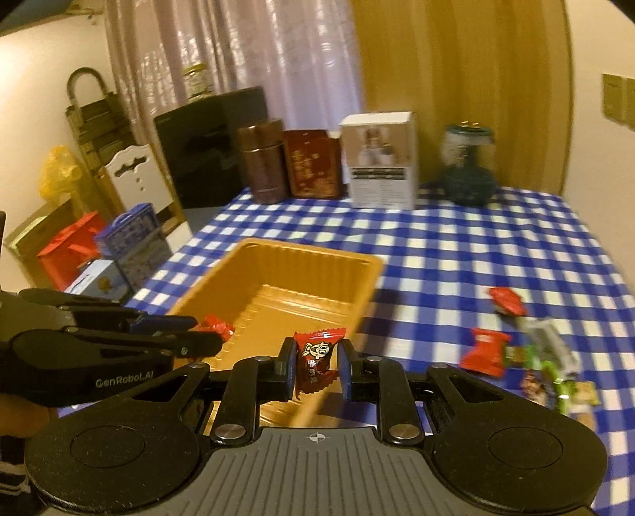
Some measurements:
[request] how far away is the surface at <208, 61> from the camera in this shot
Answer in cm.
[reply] 129.9 cm
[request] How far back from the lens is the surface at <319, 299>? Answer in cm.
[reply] 40.8 cm
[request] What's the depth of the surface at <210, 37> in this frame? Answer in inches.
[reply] 47.0 in
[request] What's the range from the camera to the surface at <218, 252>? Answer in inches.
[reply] 21.5 in
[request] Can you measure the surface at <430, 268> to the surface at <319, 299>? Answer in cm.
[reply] 17.2 cm
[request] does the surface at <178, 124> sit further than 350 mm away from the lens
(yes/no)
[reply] yes
